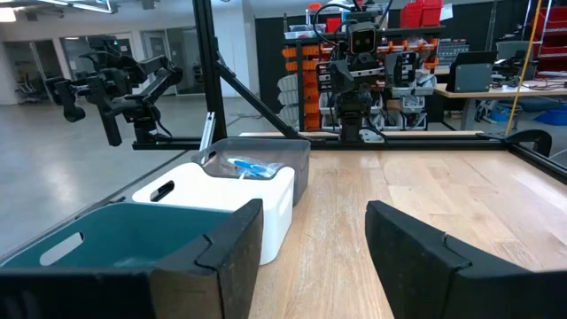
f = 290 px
Q1. Depth estimate for the surface at (369, 35), please.
A) 20 inches
B) 13 inches
A1. A) 20 inches

Q2. Estimate the distance that separates the surface at (369, 35) and the surface at (353, 246).
A) 15 inches
B) 26 inches
C) 44 inches
D) 76 inches
A2. A) 15 inches

Q3. Which lies at the greater depth: the surface at (384, 245) or the surface at (284, 281)?
A) the surface at (384, 245)
B) the surface at (284, 281)
A3. B) the surface at (284, 281)

